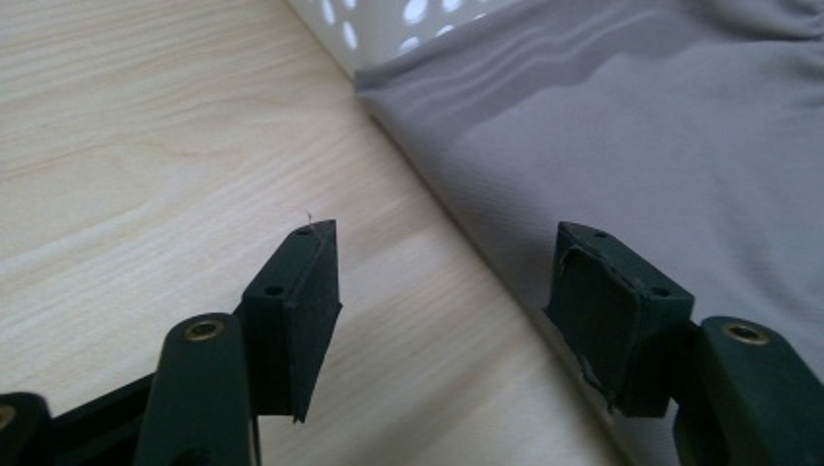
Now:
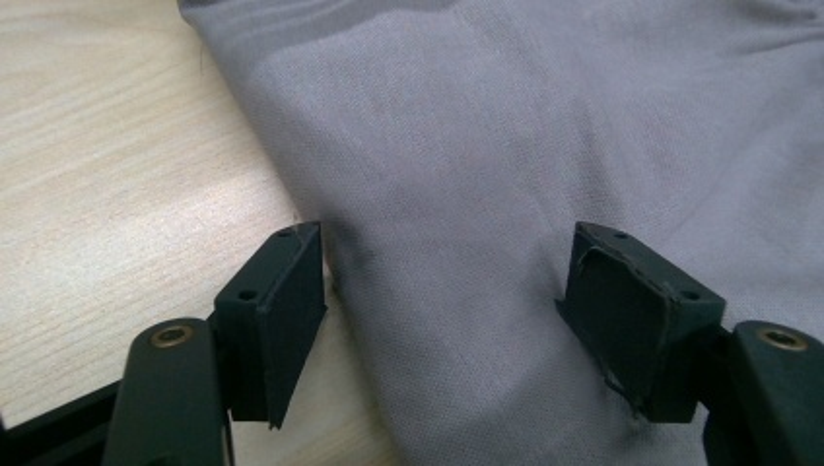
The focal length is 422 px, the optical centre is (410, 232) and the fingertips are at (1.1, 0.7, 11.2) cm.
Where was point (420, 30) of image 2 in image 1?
[572, 102]
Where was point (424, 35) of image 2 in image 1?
[577, 106]
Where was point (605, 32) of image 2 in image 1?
[696, 94]
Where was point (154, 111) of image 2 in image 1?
[339, 178]
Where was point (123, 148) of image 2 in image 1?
[322, 210]
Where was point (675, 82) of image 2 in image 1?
[755, 131]
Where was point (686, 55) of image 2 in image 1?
[759, 109]
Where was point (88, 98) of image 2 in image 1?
[281, 169]
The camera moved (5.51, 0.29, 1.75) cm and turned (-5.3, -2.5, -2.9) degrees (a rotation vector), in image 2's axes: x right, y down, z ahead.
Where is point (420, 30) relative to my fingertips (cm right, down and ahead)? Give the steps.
In image 1: (572, 102)
Lens distortion: small
With the camera's turn undone = (572, 102) rotated by (5.3, 2.5, 2.9) degrees = (607, 64)
Disparity in x = 607 − 420 = 187 px
Pixels from centre = 607 − 410 = 197 px
Depth = (focal length × move right − pixels from centre × move ahead) / disparity = (422 × 5.51 − 197 × 1.75) / 187 = (2325.22 − 344.75) / 187 = 1980.47 / 187 = 10.6 cm
Right of the camera = (x − centre x) × depth / focal length = (420 − 410) × 10.6 / 422 = 0.3 cm
Down from the camera = (y − centre y) × depth / focal length = (30 − 232) × 10.6 / 422 = -5.1 cm
From the fingertips = (right, down, depth) − fingertips = (0.3, -5.1, 10.6) − (1.1, 0.7, 11.2) = (-0.8, -5.8, -0.6) cm
Between the fingers? no
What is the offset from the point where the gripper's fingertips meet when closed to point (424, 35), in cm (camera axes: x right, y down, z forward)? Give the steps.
In image 1: (577, 106)
Lens distortion: small
With the camera's turn undone = (577, 106) rotated by (5.3, 2.5, 2.9) degrees = (612, 69)
Disparity in x = 612 − 424 = 188 px
Pixels from centre = 612 − 410 = 202 px
Depth = (focal length × move right − pixels from centre × move ahead) / disparity = (422 × 5.51 − 202 × 1.75) / 188 = (2325.22 − 353.5) / 188 = 1971.72 / 188 = 10.5 cm
Right of the camera = (x − centre x) × depth / focal length = (424 − 410) × 10.5 / 422 = 0.3 cm
Down from the camera = (y − centre y) × depth / focal length = (35 − 232) × 10.5 / 422 = -4.9 cm
From the fingertips = (right, down, depth) − fingertips = (0.3, -4.9, 10.5) − (1.1, 0.7, 11.2) = (-0.8, -5.6, -0.7) cm
Between the fingers? no
